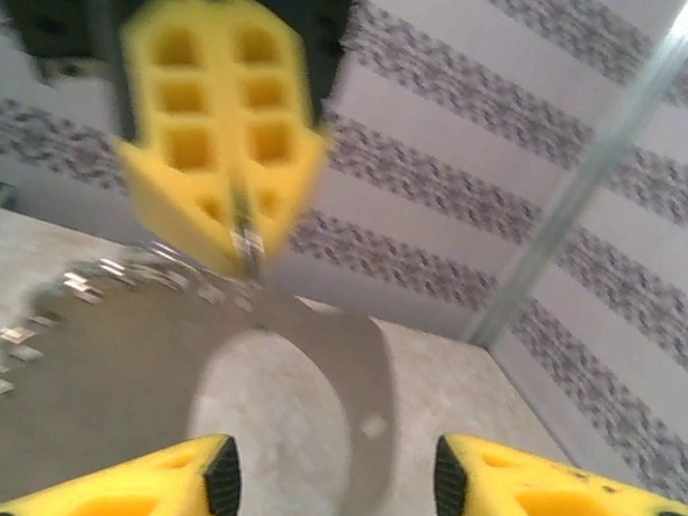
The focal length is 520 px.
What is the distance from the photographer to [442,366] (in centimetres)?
71.3

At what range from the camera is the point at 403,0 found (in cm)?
62.7

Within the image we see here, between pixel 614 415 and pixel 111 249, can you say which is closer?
pixel 111 249

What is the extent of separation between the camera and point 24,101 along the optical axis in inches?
22.69

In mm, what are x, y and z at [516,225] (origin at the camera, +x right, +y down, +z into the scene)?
(272, -51, 818)

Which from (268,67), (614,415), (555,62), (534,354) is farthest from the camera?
(534,354)

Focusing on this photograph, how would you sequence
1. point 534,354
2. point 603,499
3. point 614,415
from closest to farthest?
1. point 603,499
2. point 614,415
3. point 534,354

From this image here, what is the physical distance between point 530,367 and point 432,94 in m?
0.435

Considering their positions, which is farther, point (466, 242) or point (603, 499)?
point (466, 242)

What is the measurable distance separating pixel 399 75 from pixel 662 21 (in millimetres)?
381

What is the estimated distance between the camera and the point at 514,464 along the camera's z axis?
0.077 m

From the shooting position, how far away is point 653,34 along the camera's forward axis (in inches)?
28.35

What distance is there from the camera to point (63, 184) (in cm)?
62.6

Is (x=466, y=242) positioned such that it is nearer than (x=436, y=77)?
No

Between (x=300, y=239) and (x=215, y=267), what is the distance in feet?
2.024

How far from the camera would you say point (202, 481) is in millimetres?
75

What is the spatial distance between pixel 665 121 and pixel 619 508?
2.647ft

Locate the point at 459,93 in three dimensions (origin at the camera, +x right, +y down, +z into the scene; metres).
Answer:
(0.156, -0.221, 0.697)

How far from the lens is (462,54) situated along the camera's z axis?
0.674 meters

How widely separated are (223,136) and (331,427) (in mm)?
417

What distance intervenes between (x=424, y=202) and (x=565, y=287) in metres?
0.254

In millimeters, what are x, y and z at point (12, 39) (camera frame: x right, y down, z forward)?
(-358, -235, 547)

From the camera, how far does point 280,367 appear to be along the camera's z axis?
540mm
